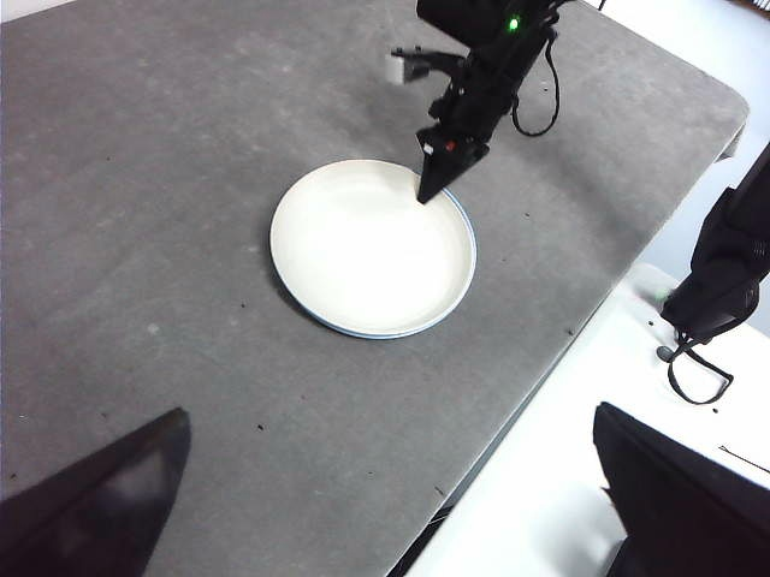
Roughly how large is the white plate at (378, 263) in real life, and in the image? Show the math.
Real span ≈ 21.2 cm
Edge pixels: (282, 199), (460, 299)
Span in the image = √((460 - 282)² + (299 - 199)²) = 204 px
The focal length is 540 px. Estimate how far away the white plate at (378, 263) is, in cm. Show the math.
Distance = focal length × real span / span in the image = 540 × 21.2 / 204 = 56.1 cm
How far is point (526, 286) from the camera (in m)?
0.593
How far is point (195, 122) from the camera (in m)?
0.650
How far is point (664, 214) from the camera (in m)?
0.694
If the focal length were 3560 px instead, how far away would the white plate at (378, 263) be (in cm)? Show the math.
Distance = focal length × real span / span in the image = 3560 × 21.2 / 204 = 370.0 cm
